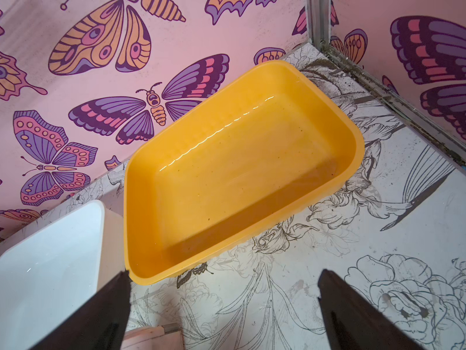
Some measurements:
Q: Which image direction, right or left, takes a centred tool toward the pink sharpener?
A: left
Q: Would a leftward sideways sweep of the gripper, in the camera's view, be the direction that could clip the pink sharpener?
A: yes
